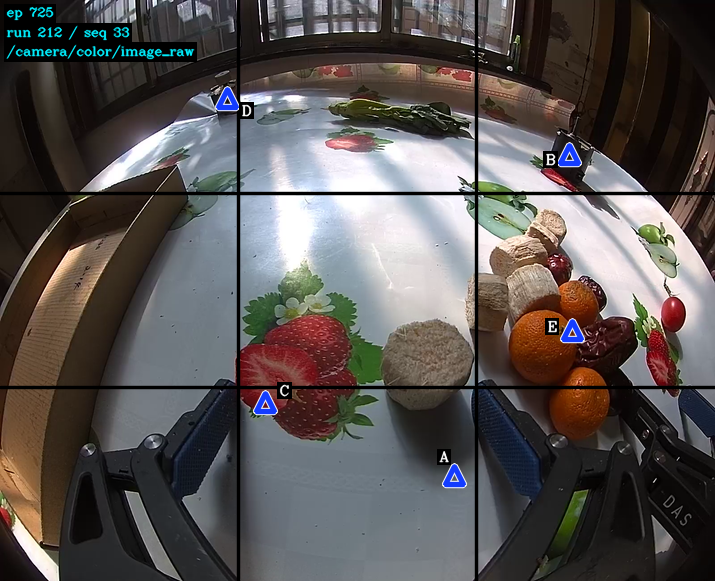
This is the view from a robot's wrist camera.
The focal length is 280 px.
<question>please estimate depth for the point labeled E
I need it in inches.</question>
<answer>Approximately 3.8 in.</answer>
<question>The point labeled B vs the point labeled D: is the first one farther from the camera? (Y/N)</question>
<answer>N.</answer>
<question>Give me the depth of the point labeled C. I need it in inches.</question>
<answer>Approximately 4.2 in.</answer>
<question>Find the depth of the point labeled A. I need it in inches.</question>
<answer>Approximately 3.5 in.</answer>
